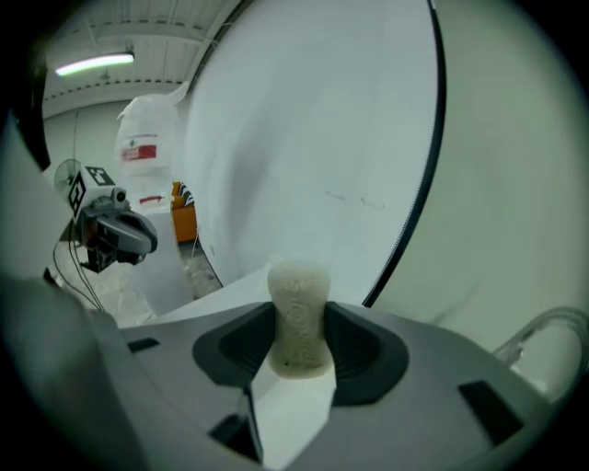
Subtracting the depth of the soap @ (297, 304) from that of pixel (417, 281) gives 0.17 meters.
In camera coordinates, pixel (349, 307) has a depth of 0.09 meters.
The distance from the camera to pixel (193, 243) is 1.45 meters.
A string stretched from pixel (276, 164) to the soap @ (297, 304) would measure 0.34 meters.
In this image, the depth of pixel (224, 215) is roughly 0.69 meters.
